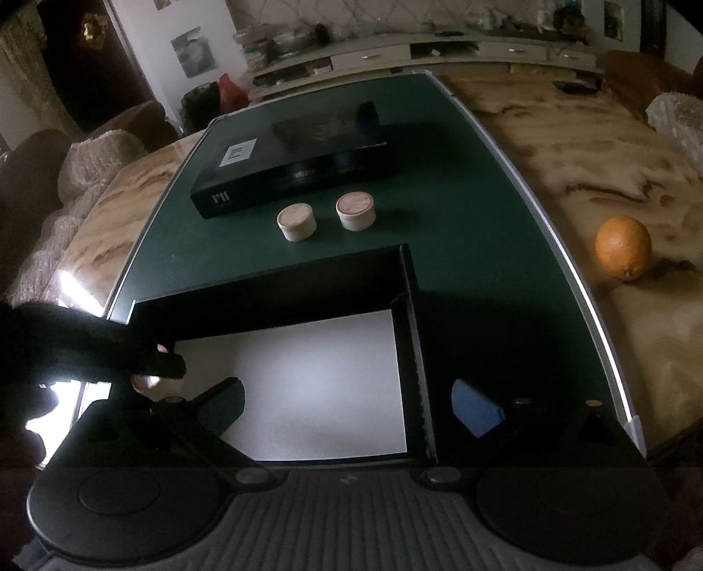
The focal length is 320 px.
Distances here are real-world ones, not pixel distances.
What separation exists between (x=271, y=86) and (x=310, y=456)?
6.616ft

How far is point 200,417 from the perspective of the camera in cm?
8.9

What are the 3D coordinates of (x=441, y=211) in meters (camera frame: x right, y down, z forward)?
(0.099, -0.096, 0.331)

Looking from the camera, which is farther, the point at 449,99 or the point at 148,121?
the point at 148,121

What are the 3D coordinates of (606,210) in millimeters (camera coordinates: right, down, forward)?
(320, -114, 301)

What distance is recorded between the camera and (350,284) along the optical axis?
0.26 meters

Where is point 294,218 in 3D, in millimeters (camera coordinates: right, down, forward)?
(-57, -89, 338)

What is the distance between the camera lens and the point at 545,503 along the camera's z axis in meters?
0.04

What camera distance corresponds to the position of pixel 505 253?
0.928 ft

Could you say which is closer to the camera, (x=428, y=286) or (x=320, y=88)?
(x=428, y=286)

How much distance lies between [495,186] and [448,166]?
2.74 inches

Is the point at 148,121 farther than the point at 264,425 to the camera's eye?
Yes

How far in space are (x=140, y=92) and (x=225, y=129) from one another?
77.60 inches

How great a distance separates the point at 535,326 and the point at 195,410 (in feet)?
0.81

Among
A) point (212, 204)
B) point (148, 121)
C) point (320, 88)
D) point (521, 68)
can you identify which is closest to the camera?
point (212, 204)

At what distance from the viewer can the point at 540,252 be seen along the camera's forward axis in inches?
10.81

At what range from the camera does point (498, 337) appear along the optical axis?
0.24m

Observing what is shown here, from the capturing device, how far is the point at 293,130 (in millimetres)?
423

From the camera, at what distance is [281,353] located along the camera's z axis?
0.882 feet

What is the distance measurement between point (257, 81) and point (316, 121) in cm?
168.0

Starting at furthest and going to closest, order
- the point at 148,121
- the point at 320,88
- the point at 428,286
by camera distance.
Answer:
the point at 148,121 → the point at 320,88 → the point at 428,286

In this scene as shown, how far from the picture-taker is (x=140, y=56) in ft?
4.70

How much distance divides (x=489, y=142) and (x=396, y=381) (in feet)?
1.18
